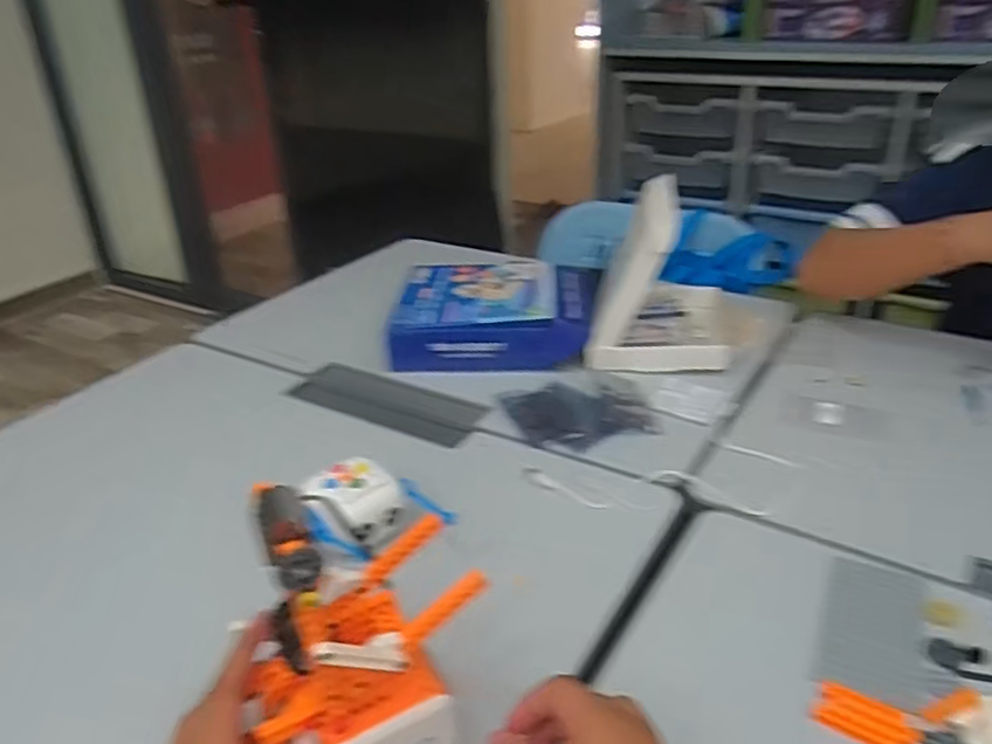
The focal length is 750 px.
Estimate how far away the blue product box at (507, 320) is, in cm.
96.6
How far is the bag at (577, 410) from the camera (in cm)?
79.5
